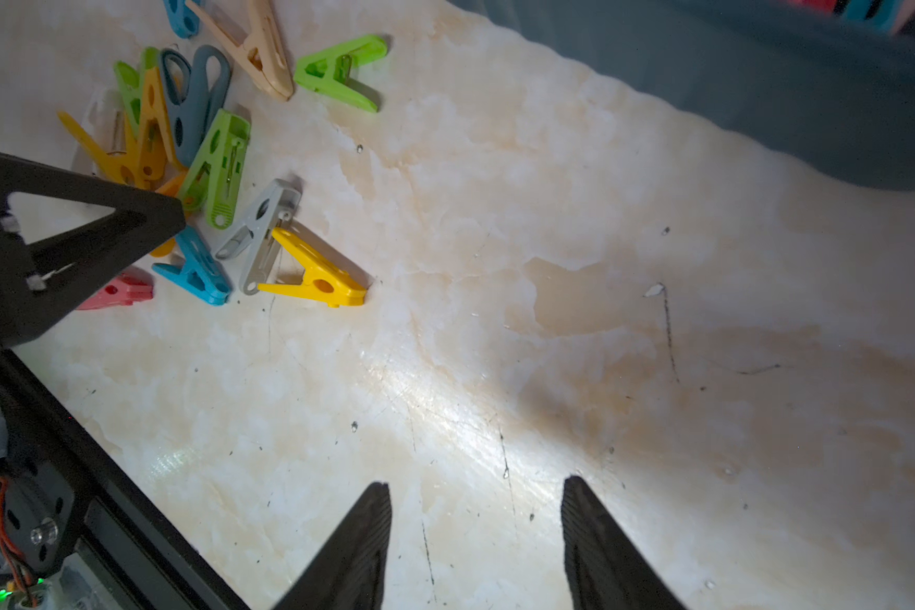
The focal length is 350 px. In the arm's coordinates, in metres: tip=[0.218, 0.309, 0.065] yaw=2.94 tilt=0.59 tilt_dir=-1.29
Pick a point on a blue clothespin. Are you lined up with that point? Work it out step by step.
Blue clothespin: at (191, 109)
Going straight down, the gripper lands at: (519, 440)
Gap right in the image ≈ -0.168 m
Gap up in the image ≈ 0.149 m
Image right, in the arm's axes = (cos(yaw), sin(yaw)) = (cos(2.94), sin(2.94)) = (-0.980, 0.200)
Image up, in the arm's axes = (-sin(yaw), cos(yaw)) = (-0.200, -0.980)
Move = gap right × image right + gap up × image up = -0.168 × (-0.980, 0.200) + 0.149 × (-0.200, -0.980) = (0.135, -0.180) m
New position = tip + move = (0.218, 0.309) + (0.135, -0.180) = (0.353, 0.129) m
Distance to move = √(0.135² + (-0.180)²) = 0.225 m
Lined up (within 0.02 m)? 0.225 ≥ 0.02, so no
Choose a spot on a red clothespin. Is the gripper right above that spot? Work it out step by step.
Red clothespin: at (129, 290)
Going straight down, the gripper lands at: (519, 440)
Gap right in the image ≈ -0.224 m
Gap up in the image ≈ 0.062 m
Image right, in the arm's axes = (cos(yaw), sin(yaw)) = (cos(2.94), sin(2.94)) = (-0.980, 0.200)
Image up, in the arm's axes = (-sin(yaw), cos(yaw)) = (-0.200, -0.980)
Move = gap right × image right + gap up × image up = -0.224 × (-0.980, 0.200) + 0.062 × (-0.200, -0.980) = (0.207, -0.106) m
New position = tip + move = (0.218, 0.309) + (0.207, -0.106) = (0.425, 0.203) m
Distance to move = √(0.207² + (-0.106)²) = 0.233 m
Lined up (within 0.02 m)? 0.233 ≥ 0.02, so no
